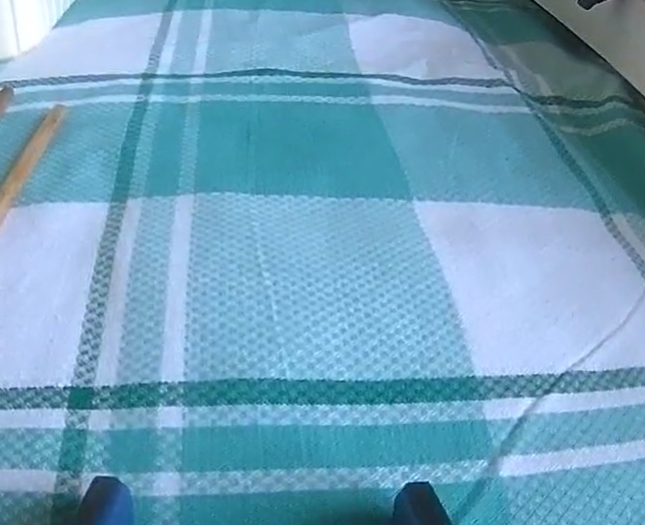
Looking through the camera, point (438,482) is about 13.0 centimeters away.
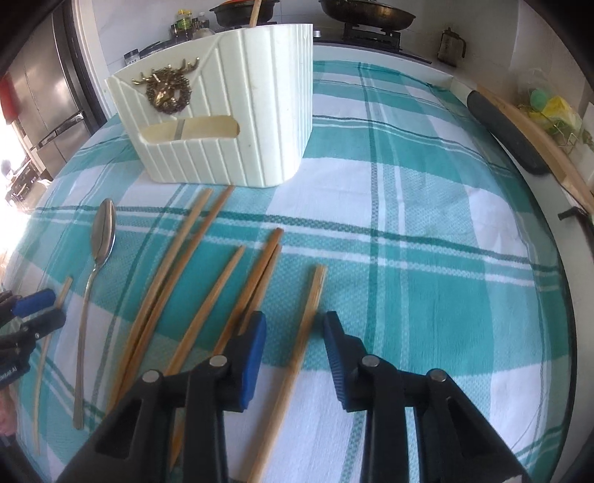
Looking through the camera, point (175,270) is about 14.1 centimeters away.
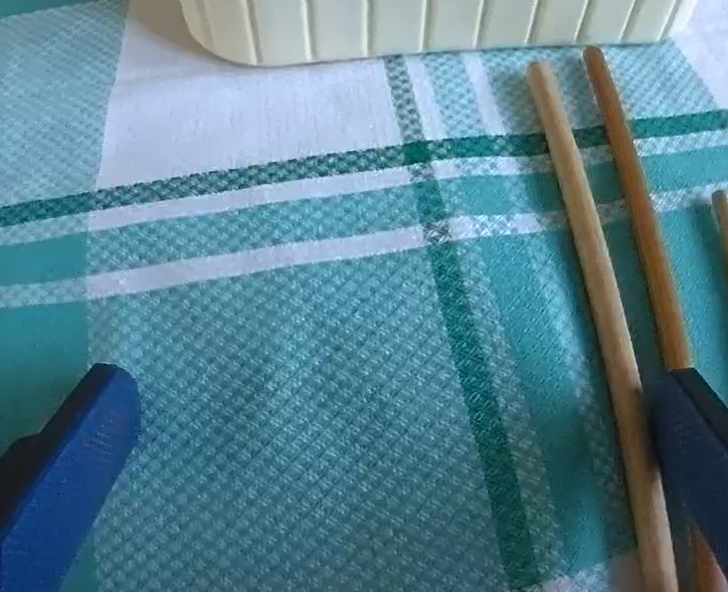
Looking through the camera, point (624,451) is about 11.0 centimeters away.
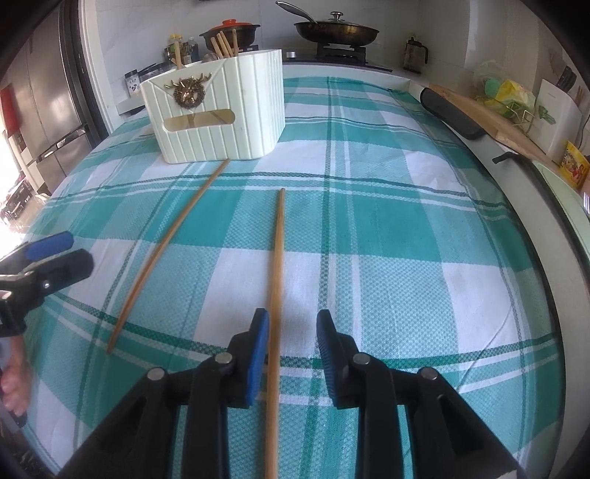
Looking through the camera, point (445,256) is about 15.8 centimeters away.
